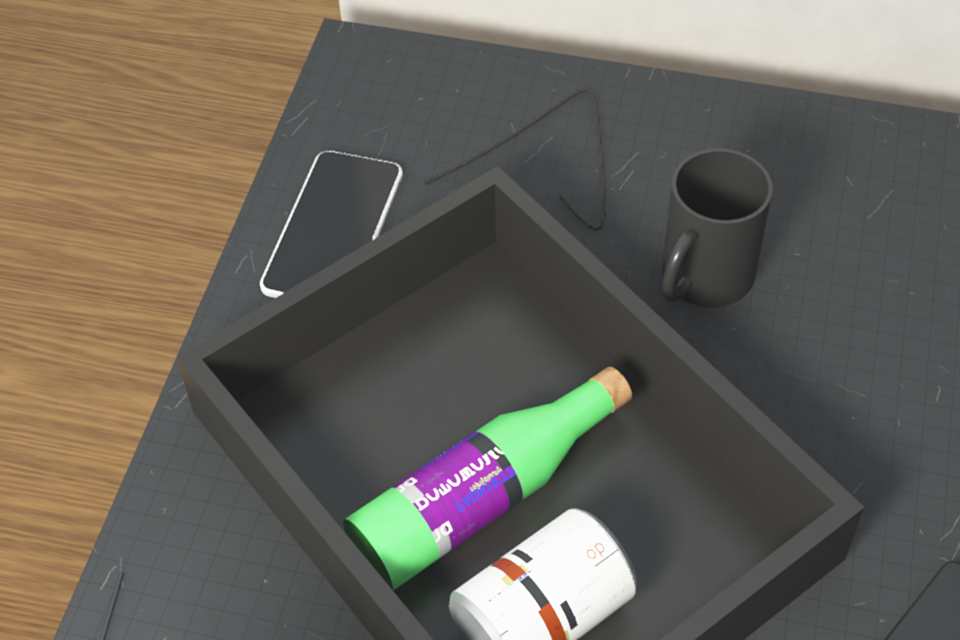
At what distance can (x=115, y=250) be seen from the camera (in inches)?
87.24

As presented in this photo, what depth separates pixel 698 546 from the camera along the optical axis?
1099 millimetres

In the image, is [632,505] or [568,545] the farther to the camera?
[632,505]

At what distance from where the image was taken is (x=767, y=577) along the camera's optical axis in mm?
1004

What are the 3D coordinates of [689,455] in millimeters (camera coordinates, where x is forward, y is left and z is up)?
(1145, -157, -101)

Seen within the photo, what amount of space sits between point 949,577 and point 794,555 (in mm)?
135

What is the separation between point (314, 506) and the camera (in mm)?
1043

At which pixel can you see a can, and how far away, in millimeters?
(548, 585), 1003 millimeters

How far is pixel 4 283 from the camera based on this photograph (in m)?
2.184

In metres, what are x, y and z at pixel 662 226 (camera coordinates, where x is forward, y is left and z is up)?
(1.283, -0.153, 0.078)

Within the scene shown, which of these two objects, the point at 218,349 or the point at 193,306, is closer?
the point at 218,349

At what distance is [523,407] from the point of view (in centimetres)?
117.4

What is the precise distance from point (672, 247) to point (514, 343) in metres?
0.146

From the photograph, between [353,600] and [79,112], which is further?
[79,112]

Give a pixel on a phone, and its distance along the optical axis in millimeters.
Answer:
(331, 217), 1286 millimeters

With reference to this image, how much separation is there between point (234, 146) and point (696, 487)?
1374 mm

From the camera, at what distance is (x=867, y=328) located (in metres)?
1.215

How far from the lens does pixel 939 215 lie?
50.53 inches

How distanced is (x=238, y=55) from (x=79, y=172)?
329 mm
